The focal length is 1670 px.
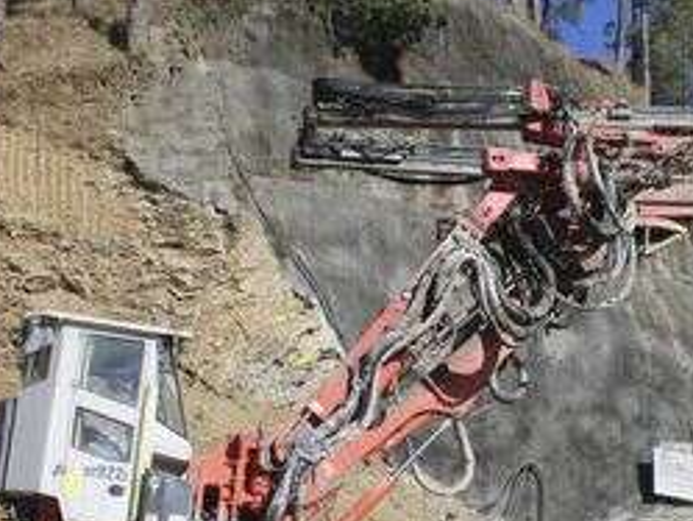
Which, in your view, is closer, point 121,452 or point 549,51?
point 121,452

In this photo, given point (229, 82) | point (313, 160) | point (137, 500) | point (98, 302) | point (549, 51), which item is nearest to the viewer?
point (137, 500)

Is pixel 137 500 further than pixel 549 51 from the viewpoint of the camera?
No

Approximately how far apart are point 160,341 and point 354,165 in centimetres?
351

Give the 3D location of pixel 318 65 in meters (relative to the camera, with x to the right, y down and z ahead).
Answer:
(-0.45, -3.25, 28.04)

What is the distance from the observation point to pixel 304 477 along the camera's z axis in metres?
14.6

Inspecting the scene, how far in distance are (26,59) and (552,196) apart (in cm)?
1219

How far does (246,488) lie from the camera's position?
49.3 ft

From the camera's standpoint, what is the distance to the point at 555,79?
32.7 m

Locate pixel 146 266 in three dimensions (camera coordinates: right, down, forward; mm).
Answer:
(-2603, 76, 22253)

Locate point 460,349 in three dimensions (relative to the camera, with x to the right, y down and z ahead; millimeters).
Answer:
(1070, 834, 15573)

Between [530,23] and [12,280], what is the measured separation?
1659 cm

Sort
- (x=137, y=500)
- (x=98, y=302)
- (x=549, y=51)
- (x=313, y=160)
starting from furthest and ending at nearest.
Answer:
(x=549, y=51) → (x=98, y=302) → (x=313, y=160) → (x=137, y=500)

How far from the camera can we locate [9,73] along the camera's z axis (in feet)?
82.0

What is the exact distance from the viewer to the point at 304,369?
2249cm

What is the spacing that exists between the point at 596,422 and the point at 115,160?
8.02 meters

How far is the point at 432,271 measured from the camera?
15.5 meters

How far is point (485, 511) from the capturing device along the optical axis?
2279cm

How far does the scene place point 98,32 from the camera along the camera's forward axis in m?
26.9

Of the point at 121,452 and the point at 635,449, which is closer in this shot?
the point at 121,452

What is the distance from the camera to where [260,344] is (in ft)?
73.7

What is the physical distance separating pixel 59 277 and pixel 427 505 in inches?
219

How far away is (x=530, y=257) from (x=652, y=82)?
3442cm
